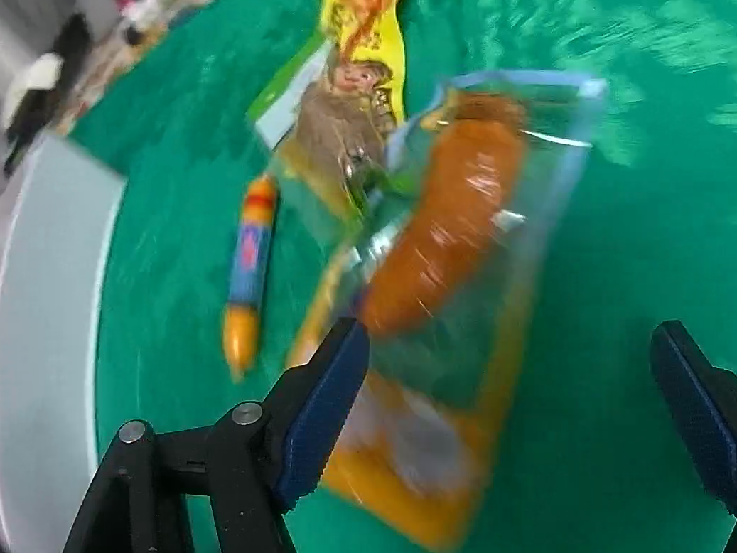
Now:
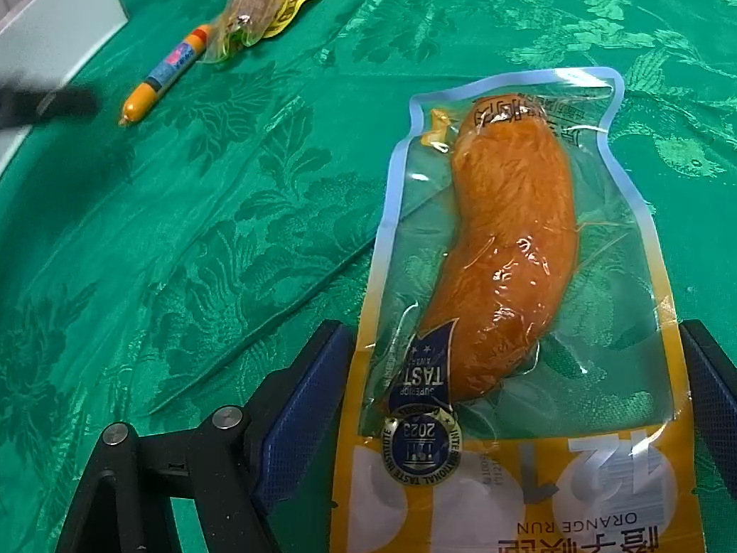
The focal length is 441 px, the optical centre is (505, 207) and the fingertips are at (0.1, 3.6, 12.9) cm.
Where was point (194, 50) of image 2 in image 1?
[266, 229]
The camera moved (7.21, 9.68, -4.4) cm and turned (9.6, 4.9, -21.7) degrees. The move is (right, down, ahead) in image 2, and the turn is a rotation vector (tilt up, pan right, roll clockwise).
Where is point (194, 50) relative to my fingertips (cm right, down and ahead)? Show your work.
Same point in image 1: (266, 229)
Lens distortion: too large to triangulate
Depth by eye ≈ 22.2 cm
Right of the camera ≈ -20.4 cm
Down from the camera ≈ -10.3 cm
From the fingertips = (right, down, depth) − fingertips = (-20.4, -10.3, 22.2) − (0.1, 3.6, 12.9) = (-20.5, -13.9, 9.3) cm
Between the fingers? no
